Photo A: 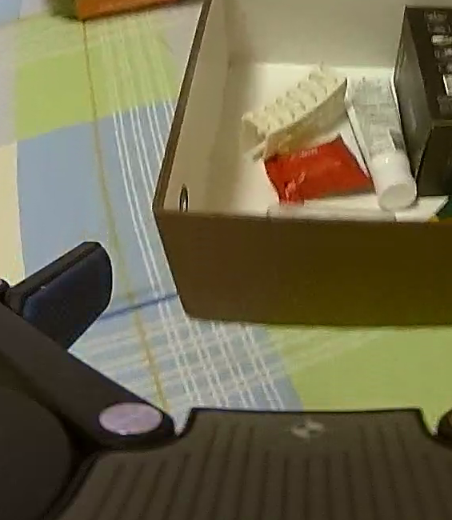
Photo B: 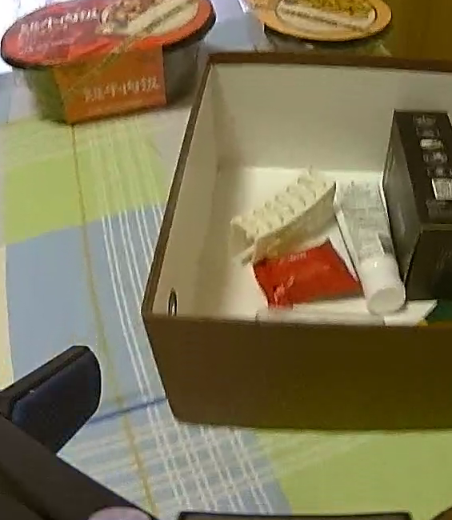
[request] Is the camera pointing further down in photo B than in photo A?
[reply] no
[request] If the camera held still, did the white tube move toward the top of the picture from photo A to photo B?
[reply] no
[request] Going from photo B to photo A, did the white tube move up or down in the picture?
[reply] up
